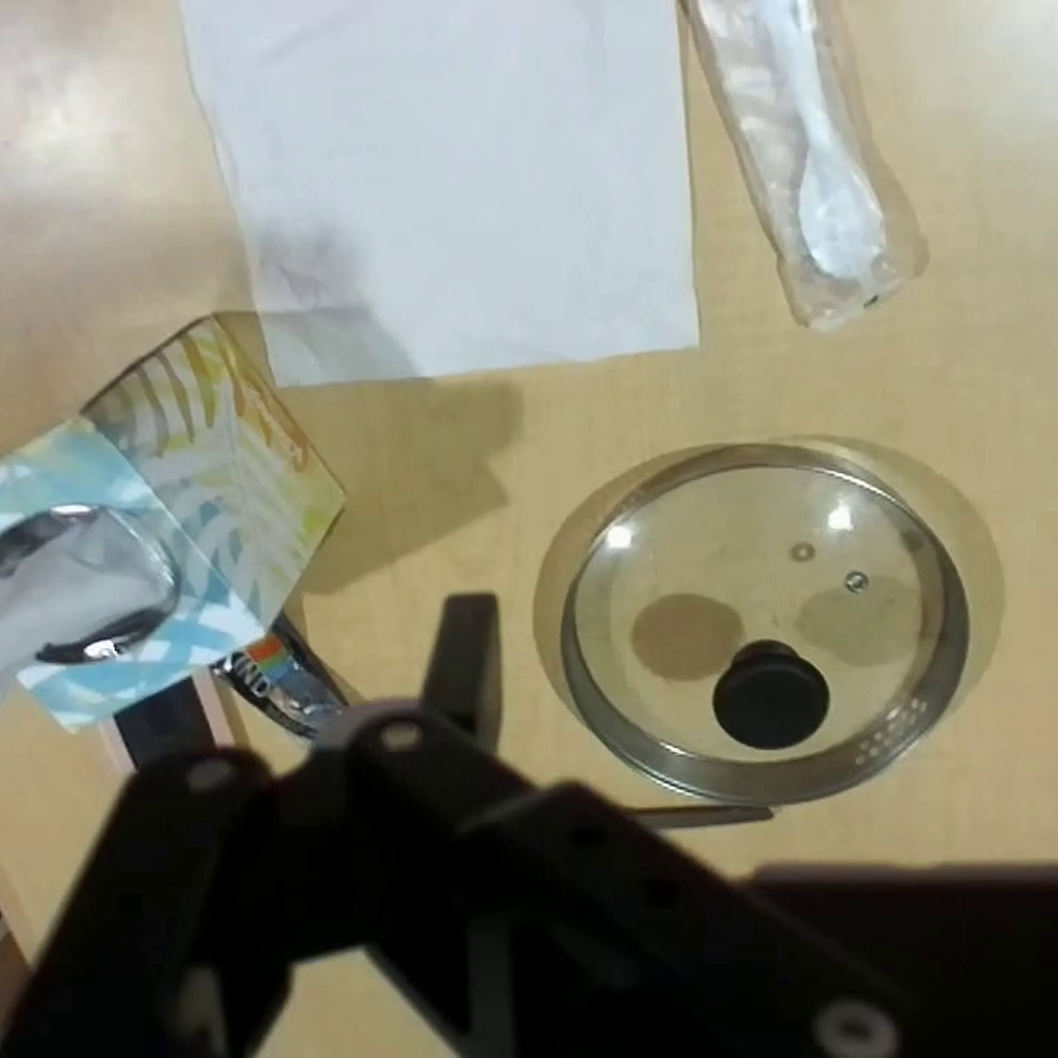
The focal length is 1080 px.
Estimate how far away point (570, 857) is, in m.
0.089
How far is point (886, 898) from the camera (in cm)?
9.4
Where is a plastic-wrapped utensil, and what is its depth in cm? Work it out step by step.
Location: (816, 163)
Edge pixels: (743, 168), (860, 130)
Size in pixels = √((860 - 743)² + (168 - 130)²) = 123 px
Actual size ≈ 5.2 cm
Depth = focal length · actual size / size in pixels = 1080 · 5.2 / 123 = 45.7 cm
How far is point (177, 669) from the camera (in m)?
0.451
